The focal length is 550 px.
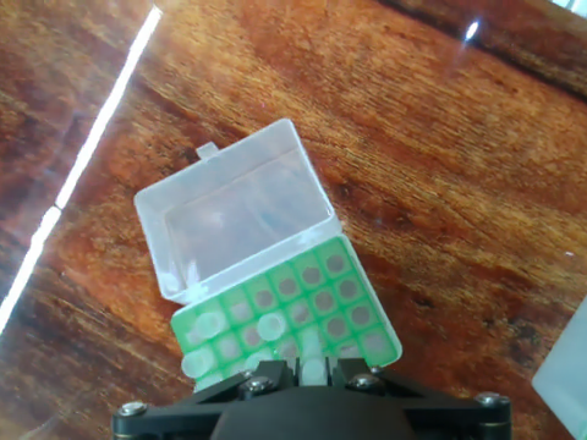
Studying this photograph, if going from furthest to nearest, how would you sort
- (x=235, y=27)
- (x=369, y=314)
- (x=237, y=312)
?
(x=235, y=27), (x=237, y=312), (x=369, y=314)

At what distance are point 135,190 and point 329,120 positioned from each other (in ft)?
0.60

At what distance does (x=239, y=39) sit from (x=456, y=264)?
270 millimetres

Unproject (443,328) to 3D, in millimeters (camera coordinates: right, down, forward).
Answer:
(127, 92, 464)

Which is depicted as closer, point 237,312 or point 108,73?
point 237,312

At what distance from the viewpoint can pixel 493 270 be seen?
0.46m

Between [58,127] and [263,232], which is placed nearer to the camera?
[263,232]

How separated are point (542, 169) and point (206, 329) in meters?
0.30

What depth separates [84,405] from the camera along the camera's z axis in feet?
1.66

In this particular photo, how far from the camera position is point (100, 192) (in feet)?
1.64

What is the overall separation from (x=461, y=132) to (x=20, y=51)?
396 mm

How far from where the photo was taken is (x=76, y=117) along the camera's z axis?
502mm

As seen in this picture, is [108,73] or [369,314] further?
[108,73]

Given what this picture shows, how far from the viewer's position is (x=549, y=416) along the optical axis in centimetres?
45.3

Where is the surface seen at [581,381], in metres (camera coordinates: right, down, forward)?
(0.195, 0.110, 0.369)

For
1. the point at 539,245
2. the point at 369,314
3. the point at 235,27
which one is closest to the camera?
the point at 369,314

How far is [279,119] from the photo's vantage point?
47.8 centimetres

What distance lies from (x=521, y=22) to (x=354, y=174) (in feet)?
0.61

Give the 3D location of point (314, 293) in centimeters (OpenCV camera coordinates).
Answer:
(1.2, 4.1, 30.3)

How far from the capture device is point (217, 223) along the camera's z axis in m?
0.47

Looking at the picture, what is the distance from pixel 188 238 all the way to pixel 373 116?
0.19 m

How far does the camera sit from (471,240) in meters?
0.46

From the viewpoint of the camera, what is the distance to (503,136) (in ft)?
1.49
